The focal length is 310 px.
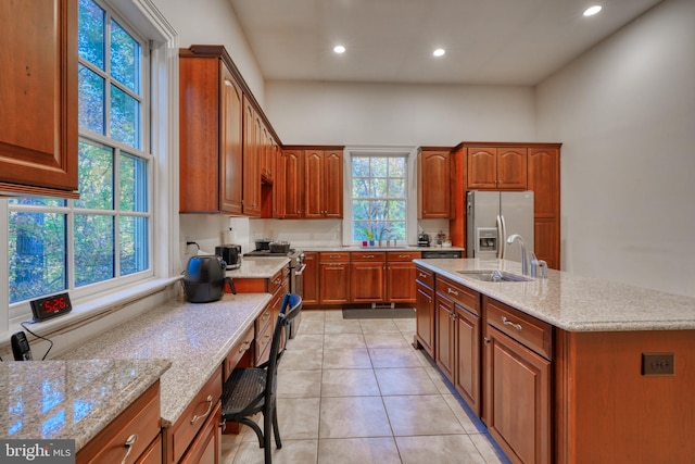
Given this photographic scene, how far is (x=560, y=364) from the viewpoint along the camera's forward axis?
1.24 m

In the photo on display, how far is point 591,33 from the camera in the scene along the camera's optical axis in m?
3.74

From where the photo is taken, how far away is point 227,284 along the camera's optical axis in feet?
7.33

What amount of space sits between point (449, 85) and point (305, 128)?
2.50m

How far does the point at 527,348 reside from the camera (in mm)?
1430

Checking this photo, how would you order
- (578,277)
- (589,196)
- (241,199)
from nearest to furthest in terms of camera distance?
(578,277)
(241,199)
(589,196)

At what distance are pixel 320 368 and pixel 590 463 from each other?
1.96 meters

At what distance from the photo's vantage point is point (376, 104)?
5055mm

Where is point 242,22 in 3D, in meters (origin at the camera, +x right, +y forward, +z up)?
(-1.20, 3.52, 2.40)

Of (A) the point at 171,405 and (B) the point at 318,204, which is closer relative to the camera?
(A) the point at 171,405

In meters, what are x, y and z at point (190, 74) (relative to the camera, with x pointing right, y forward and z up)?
(-1.05, 2.06, 1.06)

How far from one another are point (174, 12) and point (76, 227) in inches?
62.5

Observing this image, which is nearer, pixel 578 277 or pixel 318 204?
pixel 578 277

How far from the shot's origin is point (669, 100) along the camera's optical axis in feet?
10.1

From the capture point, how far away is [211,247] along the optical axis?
9.00ft

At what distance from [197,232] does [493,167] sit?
403 cm

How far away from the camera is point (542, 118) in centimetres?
501

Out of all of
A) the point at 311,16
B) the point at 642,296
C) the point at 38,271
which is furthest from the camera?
the point at 311,16

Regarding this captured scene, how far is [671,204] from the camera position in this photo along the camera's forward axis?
3045mm

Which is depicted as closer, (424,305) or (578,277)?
(578,277)

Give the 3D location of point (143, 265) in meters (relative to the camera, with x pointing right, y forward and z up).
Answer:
(-1.26, 1.91, -0.21)

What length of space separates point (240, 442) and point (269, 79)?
484 cm

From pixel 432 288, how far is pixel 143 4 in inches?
108
